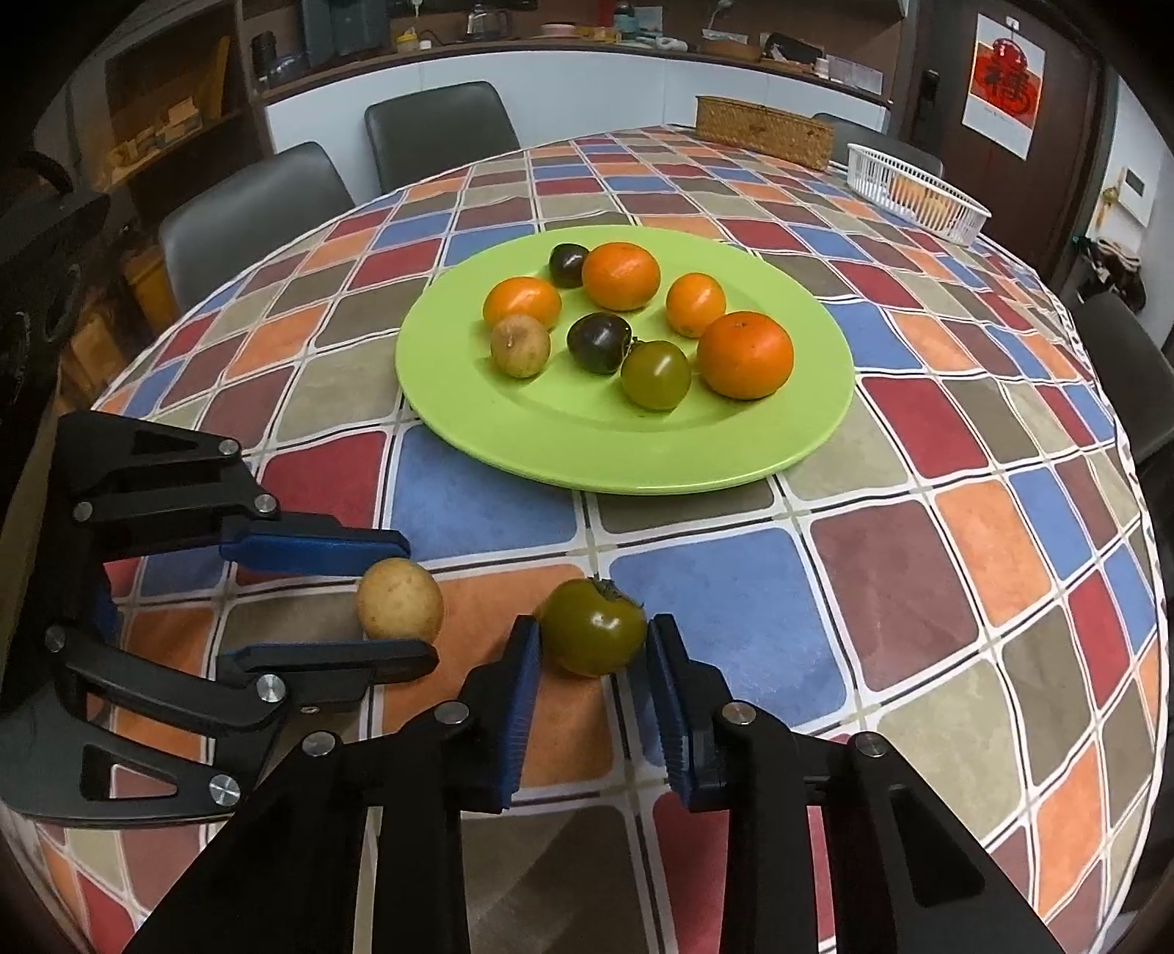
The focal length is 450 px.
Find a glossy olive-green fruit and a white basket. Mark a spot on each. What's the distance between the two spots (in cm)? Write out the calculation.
Glossy olive-green fruit: pixel (654, 376), depth ≈ 16.5 cm
White basket: pixel (890, 183), depth ≈ 43.0 cm
Gap in the image plane ≈ 59.4 cm
Depth gap = 43.0 - 16.5 = 26.5 cm
Straight-line distance = √(gap in the image plane² + depth gap²) = √(59.4² + 26.5²) = 65.0 cm
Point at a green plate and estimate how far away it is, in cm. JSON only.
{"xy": [569, 428], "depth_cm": 16.4}
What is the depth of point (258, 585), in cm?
13.9
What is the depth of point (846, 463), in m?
0.173
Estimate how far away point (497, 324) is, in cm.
18.0
